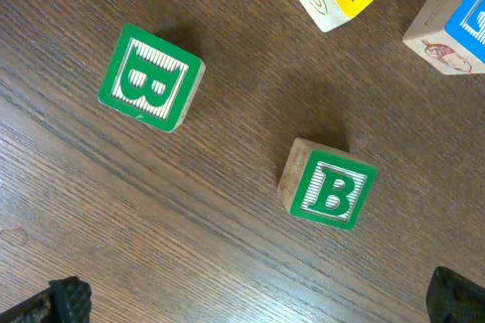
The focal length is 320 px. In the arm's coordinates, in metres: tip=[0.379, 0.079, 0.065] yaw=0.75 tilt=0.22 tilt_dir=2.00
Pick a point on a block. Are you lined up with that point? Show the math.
Block: pixel (154, 71)
Spot straight below the gripper: (238, 209)
Offset right in the picture: about -0.032 m
Offset up in the picture: about 0.065 m
Picture right, in the arm's axes = (cos(yaw), sin(yaw)) = (cos(0.75), sin(0.75)) = (0.732, 0.682)
Picture up, in the arm's axes = (-sin(yaw), cos(yaw)) = (-0.682, 0.732)
Move = offset right * picture right + offset up * picture up = -0.032 * (0.732, 0.682) + 0.065 * (-0.682, 0.732) = (-0.068, 0.026) m
New position = tip + move = (0.379, 0.079) + (-0.068, 0.026) = (0.311, 0.105) m
Distance to move = sqrt((-0.068)^2 + 0.026^2) = 0.073 m
Lined up (within 0.02 m)? 0.073 >= 0.02, so no
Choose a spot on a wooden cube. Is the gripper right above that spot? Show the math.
Wooden cube: pixel (329, 14)
Spot straight below the gripper: (238, 209)
Offset right in the picture: about 0.035 m
Offset up in the picture: about 0.089 m
Picture right, in the arm's axes = (cos(yaw), sin(yaw)) = (cos(0.75), sin(0.75)) = (0.732, 0.682)
Picture up, in the arm's axes = (-sin(yaw), cos(yaw)) = (-0.682, 0.732)
Move = offset right * picture right + offset up * picture up = 0.035 * (0.732, 0.682) + 0.089 * (-0.682, 0.732) = (-0.035, 0.089) m
New position = tip + move = (0.379, 0.079) + (-0.035, 0.089) = (0.344, 0.168) m
Distance to move = sqrt((-0.035)^2 + 0.089^2) = 0.096 m
Lined up (within 0.02 m)? 0.096 >= 0.02, so no
